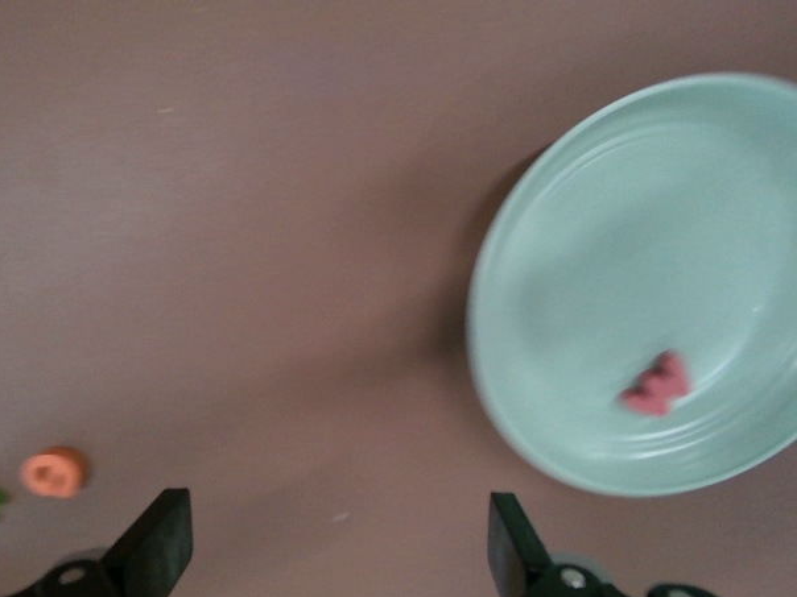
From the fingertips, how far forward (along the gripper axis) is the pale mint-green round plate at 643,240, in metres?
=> Approximately 0.089 metres.
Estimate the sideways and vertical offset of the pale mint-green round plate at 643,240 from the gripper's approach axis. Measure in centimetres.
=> Move 13.9 centimetres right and 8.7 centimetres up.
